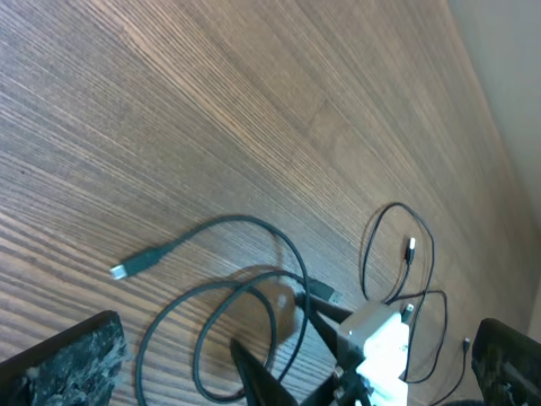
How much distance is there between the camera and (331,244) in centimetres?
37.8

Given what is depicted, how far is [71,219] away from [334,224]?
0.783 feet

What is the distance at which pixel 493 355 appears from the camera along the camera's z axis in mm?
82

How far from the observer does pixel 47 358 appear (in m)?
0.07

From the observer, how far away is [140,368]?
0.858 ft

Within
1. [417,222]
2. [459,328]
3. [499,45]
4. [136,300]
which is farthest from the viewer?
[459,328]

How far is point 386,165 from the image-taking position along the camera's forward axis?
42.8 cm

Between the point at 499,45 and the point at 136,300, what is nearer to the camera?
the point at 136,300

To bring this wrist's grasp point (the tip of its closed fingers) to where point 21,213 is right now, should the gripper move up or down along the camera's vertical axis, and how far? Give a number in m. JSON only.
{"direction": "up", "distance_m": 0.028}

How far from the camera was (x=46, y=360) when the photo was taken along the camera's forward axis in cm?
7.1

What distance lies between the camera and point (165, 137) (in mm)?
260

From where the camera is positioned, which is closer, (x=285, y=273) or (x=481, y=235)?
(x=285, y=273)

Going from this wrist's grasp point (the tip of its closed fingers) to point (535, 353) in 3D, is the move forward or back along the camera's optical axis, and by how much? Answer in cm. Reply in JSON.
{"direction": "back", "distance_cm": 2.6}

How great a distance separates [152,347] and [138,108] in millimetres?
166

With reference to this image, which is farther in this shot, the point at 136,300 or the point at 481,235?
the point at 481,235

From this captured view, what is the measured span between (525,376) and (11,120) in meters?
0.25

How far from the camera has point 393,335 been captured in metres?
0.22

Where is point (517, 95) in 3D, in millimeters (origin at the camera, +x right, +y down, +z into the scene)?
(421, -184, 582)

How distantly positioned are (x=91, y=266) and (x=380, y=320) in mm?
185

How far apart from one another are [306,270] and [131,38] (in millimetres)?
239

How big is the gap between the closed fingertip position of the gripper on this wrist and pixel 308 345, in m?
0.30

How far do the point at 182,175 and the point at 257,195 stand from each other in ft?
0.23

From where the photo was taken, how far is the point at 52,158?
22.0 centimetres

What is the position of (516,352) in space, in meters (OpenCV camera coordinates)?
(0.053, 0.032, 0.073)

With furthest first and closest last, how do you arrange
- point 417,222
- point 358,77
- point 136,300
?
1. point 417,222
2. point 358,77
3. point 136,300

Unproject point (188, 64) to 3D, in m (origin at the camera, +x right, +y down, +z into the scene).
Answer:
(-0.058, -0.098, 0.266)

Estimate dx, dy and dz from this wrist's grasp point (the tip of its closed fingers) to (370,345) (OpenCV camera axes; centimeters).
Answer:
(5.2, 5.1, 11.8)
